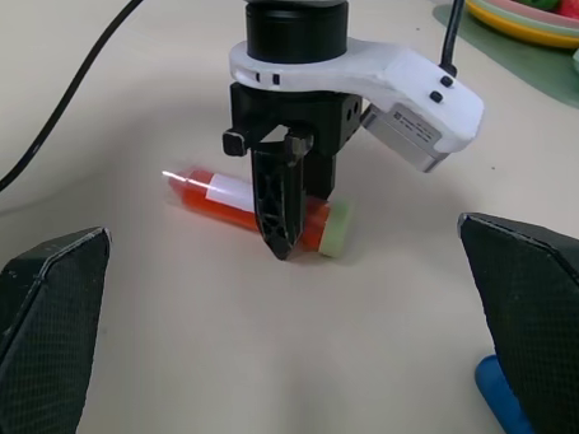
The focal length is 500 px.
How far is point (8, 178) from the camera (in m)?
0.302
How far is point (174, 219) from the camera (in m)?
0.297
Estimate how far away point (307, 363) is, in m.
0.236
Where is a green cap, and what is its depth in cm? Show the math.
Pixel: (334, 239)
Endpoints: (329, 256), (343, 202)
Size in the image = √((343 - 329)² + (256 - 202)²) = 56 px
Actual size ≈ 3.3 cm
Distance from the camera = focal length · actual size / size in the image = 500 · 3.3 / 56 = 29.5 cm
